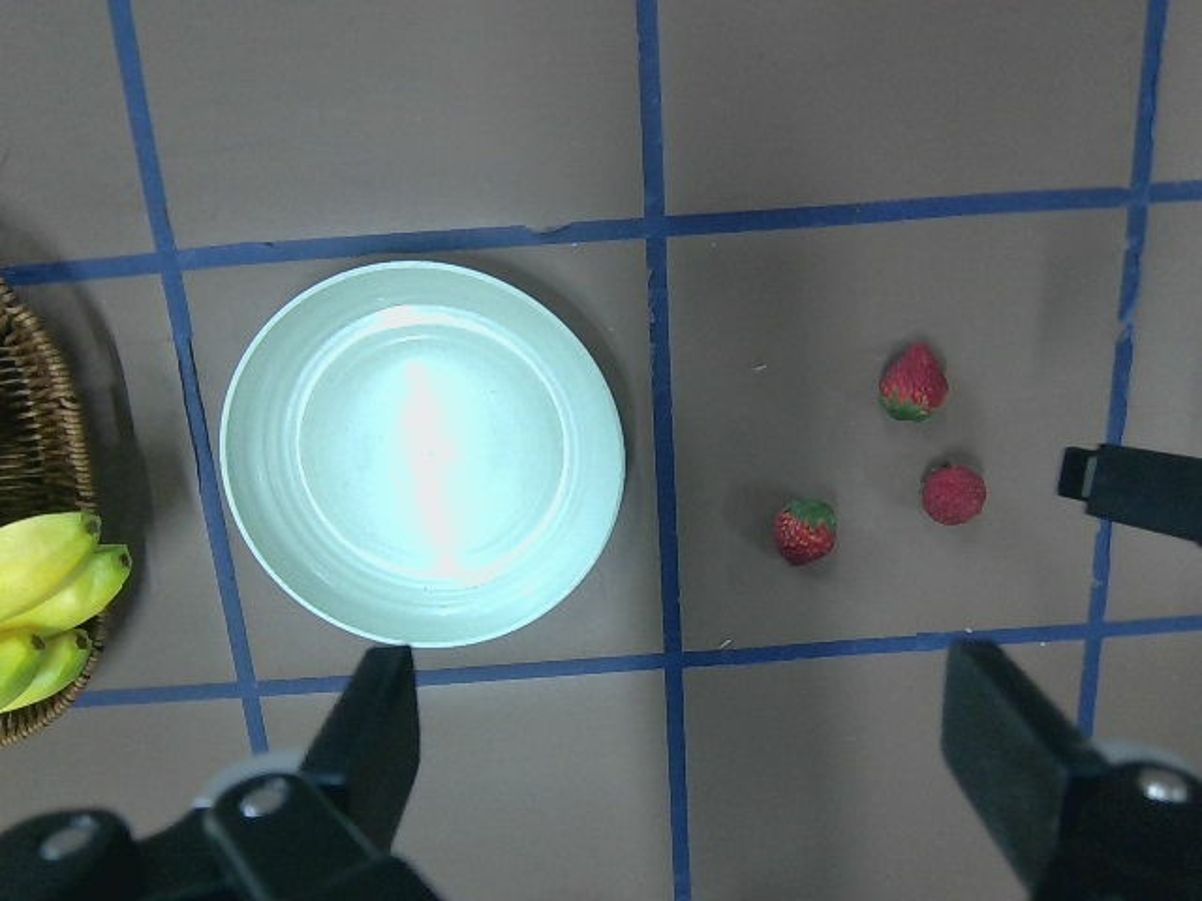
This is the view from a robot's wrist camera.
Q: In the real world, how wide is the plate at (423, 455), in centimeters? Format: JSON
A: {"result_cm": 19.7}
